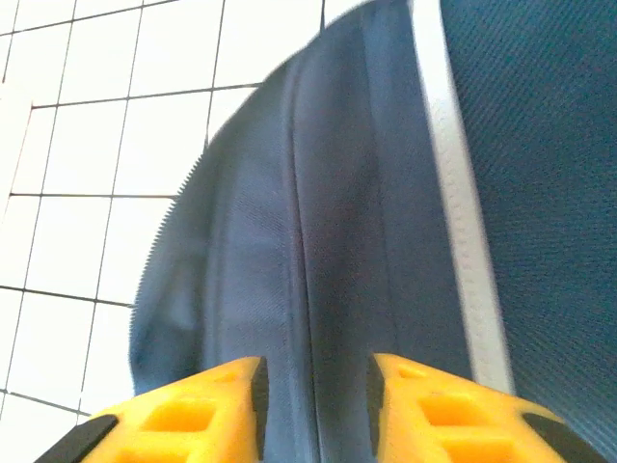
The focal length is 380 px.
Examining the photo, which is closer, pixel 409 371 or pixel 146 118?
pixel 409 371

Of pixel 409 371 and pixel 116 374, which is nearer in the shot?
pixel 409 371

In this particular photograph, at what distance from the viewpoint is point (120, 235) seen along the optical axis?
0.354 meters

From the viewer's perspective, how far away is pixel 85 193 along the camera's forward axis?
378mm

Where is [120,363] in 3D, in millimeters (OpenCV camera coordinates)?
(-166, 113, 334)

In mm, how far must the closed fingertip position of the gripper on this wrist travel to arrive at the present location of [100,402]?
326

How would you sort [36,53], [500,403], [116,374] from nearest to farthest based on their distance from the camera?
[500,403]
[116,374]
[36,53]

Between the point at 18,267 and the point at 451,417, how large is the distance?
46.2cm

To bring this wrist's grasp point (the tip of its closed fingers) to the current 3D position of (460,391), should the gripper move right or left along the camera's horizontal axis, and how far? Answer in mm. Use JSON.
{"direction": "right", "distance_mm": 26}

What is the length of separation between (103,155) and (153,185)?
7.5cm

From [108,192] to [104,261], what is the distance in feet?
0.222

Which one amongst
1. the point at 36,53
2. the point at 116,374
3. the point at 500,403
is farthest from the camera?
the point at 36,53

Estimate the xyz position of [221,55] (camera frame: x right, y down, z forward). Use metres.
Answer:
(-0.079, -0.164, 0.345)

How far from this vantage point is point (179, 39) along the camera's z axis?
36.5cm

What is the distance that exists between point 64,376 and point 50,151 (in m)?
0.232

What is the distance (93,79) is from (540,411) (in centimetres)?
47.0

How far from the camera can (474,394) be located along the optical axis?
6.9 centimetres

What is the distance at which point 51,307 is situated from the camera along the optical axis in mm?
371

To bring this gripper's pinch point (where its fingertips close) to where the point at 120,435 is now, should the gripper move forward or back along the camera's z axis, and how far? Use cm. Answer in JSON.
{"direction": "back", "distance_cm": 3.4}

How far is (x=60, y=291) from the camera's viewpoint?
0.370 m

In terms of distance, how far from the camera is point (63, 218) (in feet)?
1.259

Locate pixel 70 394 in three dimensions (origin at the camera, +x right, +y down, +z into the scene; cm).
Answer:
(-21.9, 14.7, 34.7)

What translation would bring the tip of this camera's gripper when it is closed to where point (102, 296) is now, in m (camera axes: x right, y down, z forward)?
(-0.193, 0.022, 0.258)

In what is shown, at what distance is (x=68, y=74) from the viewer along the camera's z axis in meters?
0.412

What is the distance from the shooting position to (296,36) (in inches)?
12.63

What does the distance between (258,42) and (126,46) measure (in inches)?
6.12

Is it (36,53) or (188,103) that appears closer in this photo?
(188,103)
